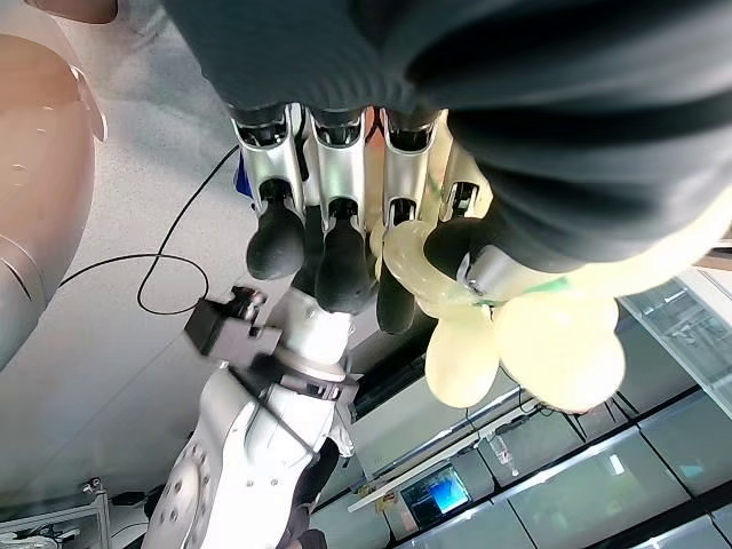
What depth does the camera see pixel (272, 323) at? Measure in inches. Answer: Around 8.0 inches
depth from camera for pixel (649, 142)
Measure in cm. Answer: Around 4.3 centimetres
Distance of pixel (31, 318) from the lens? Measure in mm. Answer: Around 223 millimetres
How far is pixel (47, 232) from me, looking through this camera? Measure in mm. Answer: Around 238 millimetres
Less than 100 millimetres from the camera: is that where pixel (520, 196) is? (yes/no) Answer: Yes
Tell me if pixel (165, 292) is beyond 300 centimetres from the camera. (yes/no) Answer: No
